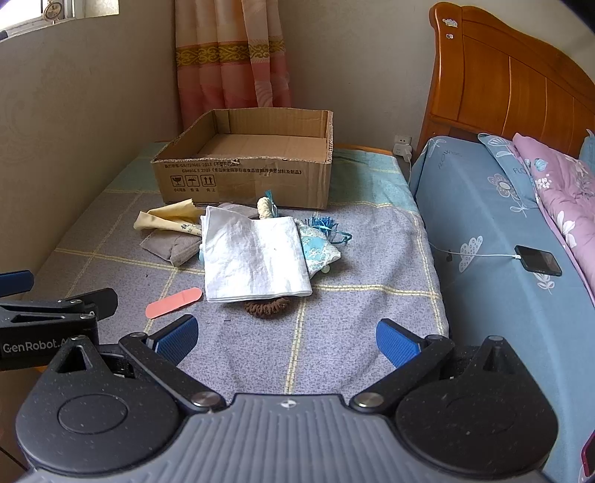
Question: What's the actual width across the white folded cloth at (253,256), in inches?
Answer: 4.1 in

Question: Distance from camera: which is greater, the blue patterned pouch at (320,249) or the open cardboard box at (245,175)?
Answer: the open cardboard box

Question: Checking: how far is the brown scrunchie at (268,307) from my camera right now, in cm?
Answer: 25.9 cm

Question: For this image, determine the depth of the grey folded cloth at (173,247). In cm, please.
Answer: 31.3 cm

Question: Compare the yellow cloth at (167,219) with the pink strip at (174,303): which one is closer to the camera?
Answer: the pink strip

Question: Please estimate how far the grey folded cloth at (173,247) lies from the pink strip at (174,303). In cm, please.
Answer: 7.4 cm

